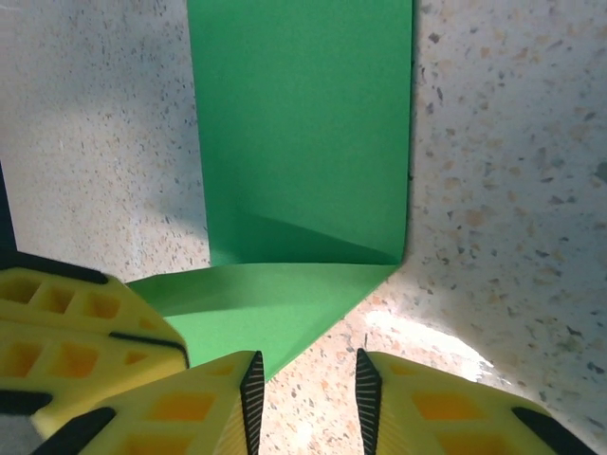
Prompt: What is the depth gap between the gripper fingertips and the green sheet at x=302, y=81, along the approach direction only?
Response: 0.063 m

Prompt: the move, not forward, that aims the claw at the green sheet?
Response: 0.003 m to the left / 0.063 m up

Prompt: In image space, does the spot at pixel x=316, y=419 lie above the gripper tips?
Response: no

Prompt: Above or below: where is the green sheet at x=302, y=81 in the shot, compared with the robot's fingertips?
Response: above

